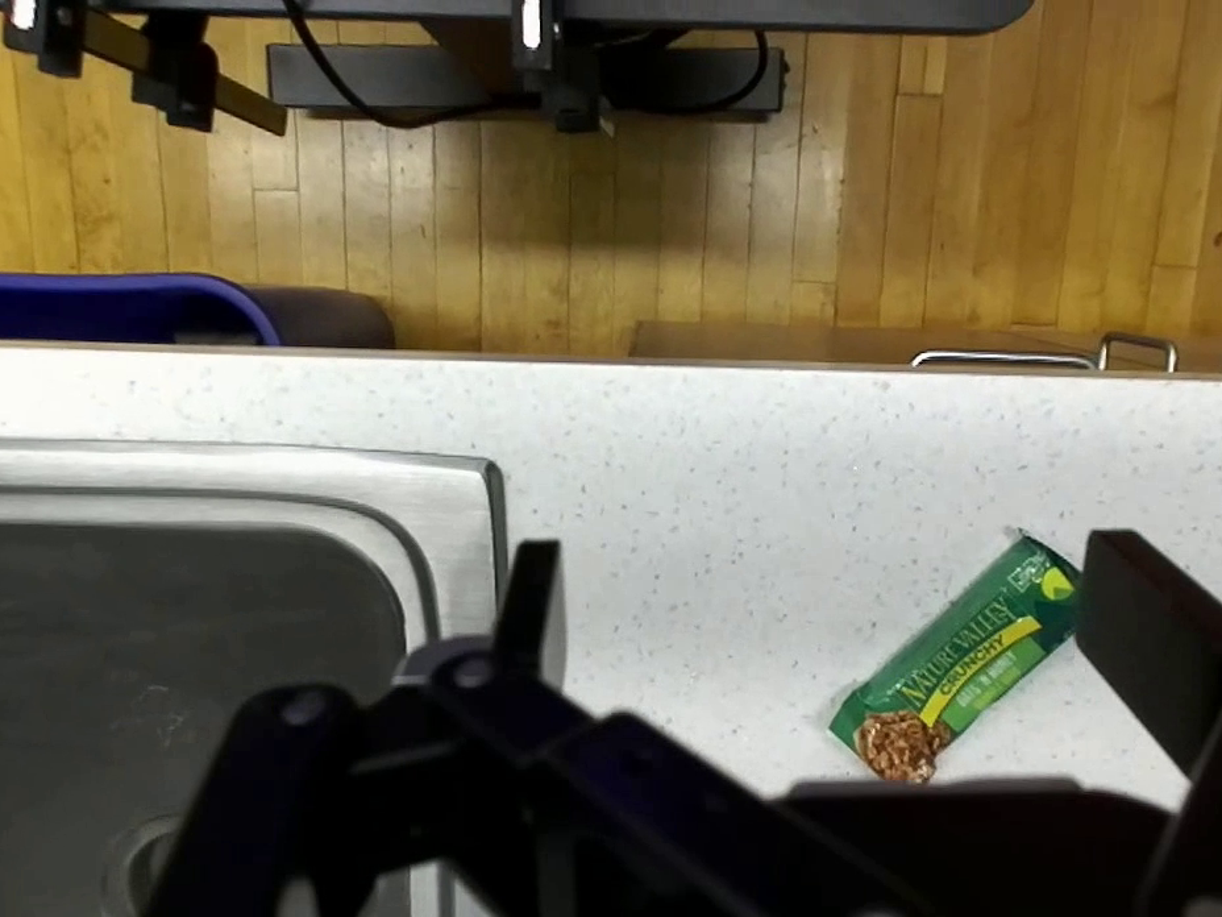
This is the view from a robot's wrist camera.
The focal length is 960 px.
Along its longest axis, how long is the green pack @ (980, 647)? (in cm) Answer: Roughly 12.5cm
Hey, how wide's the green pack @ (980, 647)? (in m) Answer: Roughly 0.043m
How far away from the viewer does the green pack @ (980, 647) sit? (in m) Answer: Roughly 0.421m
